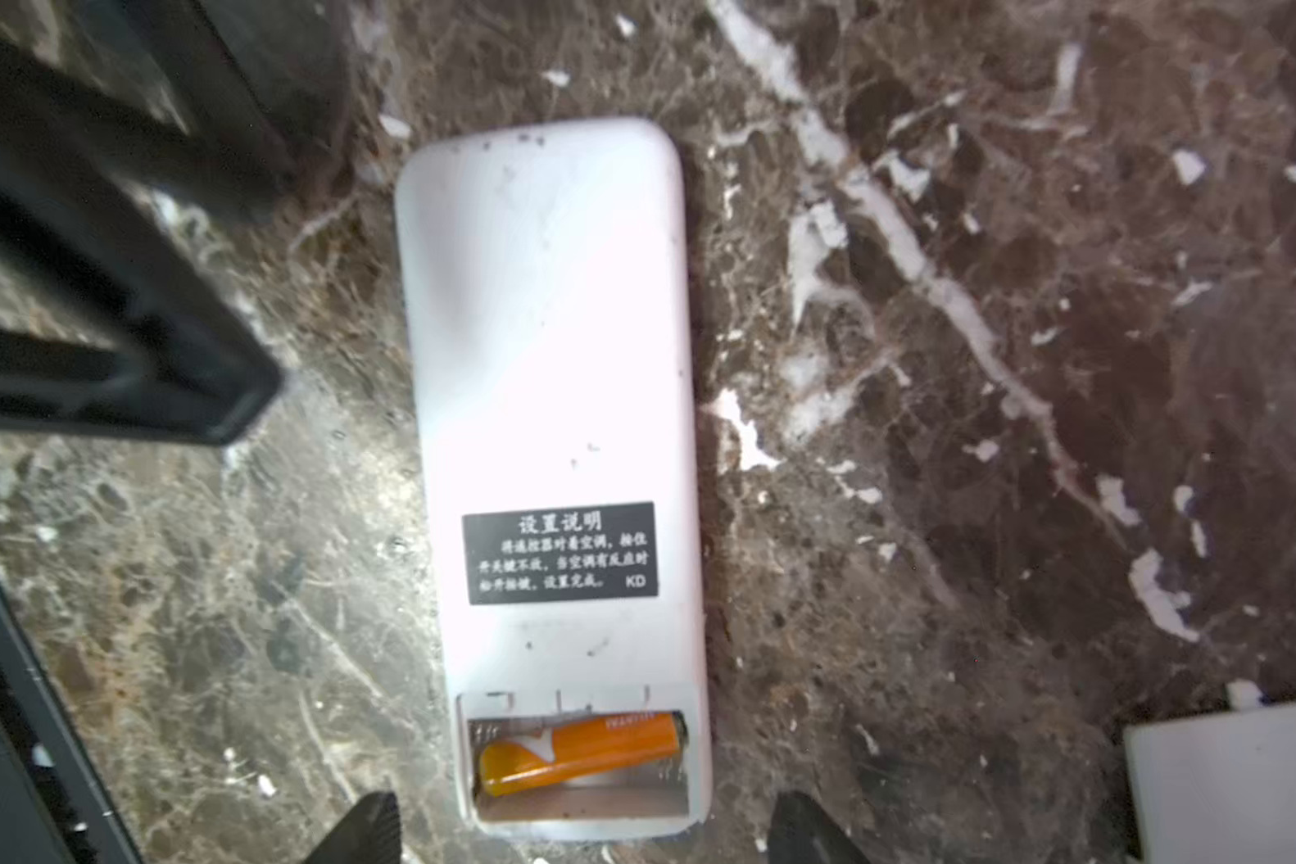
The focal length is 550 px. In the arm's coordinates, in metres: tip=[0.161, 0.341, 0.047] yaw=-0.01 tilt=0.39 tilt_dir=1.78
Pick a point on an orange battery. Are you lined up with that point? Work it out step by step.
Orange battery: at (595, 745)
Where the gripper would land: (582, 761)
Offset right in the picture ~ 0.003 m
Offset up in the picture ~ 0.003 m
Picture right, in the arm's axes = (cos(yaw), sin(yaw)) = (cos(-0.01), sin(-0.01)) = (1.000, -0.010)
Picture up, in the arm's axes = (-sin(yaw), cos(yaw)) = (0.010, 1.000)
Move = offset right * picture right + offset up * picture up = 0.003 * (1.000, -0.010) + 0.003 * (0.010, 1.000) = (0.003, 0.003) m
Goal = tip + move = (0.161, 0.341) + (0.003, 0.003) = (0.164, 0.344) m
Distance to move = sqrt(0.003**2 + 0.003**2) = 0.004 m
Lined up (within 0.02 m)? 0.004 < 0.02, so yes
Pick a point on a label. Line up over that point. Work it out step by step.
Label: at (550, 554)
Where the gripper would land: (582, 761)
Offset right in the picture ~ -0.005 m
Offset up in the picture ~ 0.041 m
Picture right, in the arm's axes = (cos(yaw), sin(yaw)) = (cos(-0.01), sin(-0.01)) = (1.000, -0.010)
Picture up, in the arm's axes = (-sin(yaw), cos(yaw)) = (0.010, 1.000)
Move = offset right * picture right + offset up * picture up = -0.005 * (1.000, -0.010) + 0.041 * (0.010, 1.000) = (-0.005, 0.041) m
Goal = tip + move = (0.161, 0.341) + (-0.005, 0.041) = (0.156, 0.382) m
Distance to move = sqrt((-0.005)**2 + 0.041**2) = 0.041 m
Lined up before the move (within 0.02 m)? 0.041 >= 0.02, so no
